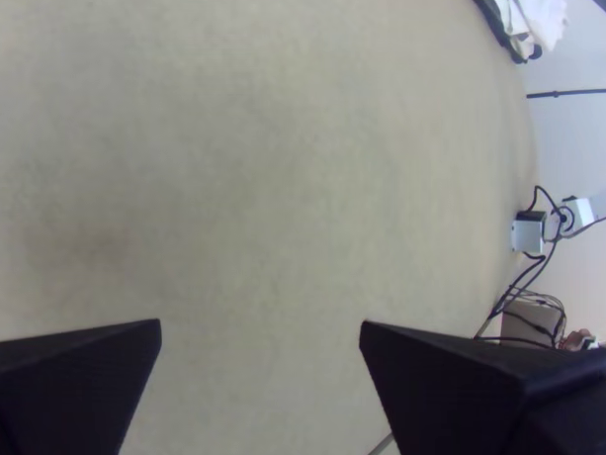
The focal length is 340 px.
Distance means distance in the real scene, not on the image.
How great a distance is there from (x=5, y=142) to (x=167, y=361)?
0.15 meters

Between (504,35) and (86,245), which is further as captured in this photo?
(504,35)

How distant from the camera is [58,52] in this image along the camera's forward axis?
0.12 metres

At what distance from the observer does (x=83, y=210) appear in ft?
0.46

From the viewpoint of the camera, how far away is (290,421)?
0.23 m

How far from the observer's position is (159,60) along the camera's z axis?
16.0 cm

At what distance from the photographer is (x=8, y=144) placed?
113 mm

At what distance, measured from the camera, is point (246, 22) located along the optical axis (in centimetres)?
19.3

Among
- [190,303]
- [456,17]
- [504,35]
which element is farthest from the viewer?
[504,35]

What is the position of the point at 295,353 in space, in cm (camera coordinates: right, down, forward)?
(-0.4, 8.7, 22.6)

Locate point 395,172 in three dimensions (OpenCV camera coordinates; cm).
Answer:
(8.2, -4.8, 28.9)

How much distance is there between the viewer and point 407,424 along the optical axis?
0.254ft

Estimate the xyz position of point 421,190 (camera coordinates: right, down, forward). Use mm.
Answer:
(115, -36, 316)

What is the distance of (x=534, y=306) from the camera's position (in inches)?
36.88

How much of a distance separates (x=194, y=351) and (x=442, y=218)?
0.921ft

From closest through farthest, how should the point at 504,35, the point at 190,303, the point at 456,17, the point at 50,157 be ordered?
the point at 50,157 → the point at 190,303 → the point at 456,17 → the point at 504,35

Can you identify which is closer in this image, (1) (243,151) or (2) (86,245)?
(2) (86,245)

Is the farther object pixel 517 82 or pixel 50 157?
pixel 517 82

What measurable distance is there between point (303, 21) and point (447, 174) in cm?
22.3

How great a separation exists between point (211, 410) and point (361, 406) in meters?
0.15

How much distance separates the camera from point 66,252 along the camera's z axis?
0.443 feet

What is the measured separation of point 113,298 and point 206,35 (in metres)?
0.16

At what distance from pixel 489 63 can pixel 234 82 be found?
1.671 feet
